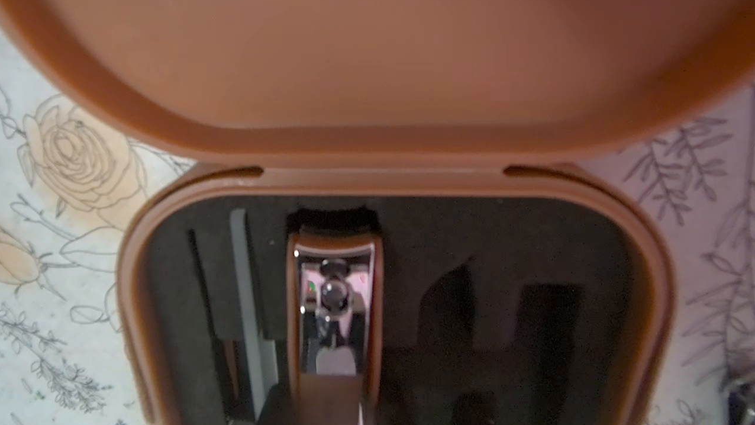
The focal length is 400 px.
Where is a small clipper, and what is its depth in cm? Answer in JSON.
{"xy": [333, 266], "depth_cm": 8.0}
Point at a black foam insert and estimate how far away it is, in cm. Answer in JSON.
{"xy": [478, 351], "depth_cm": 9.1}
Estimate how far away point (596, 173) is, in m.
0.086
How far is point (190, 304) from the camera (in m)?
0.092
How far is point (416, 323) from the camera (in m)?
0.089
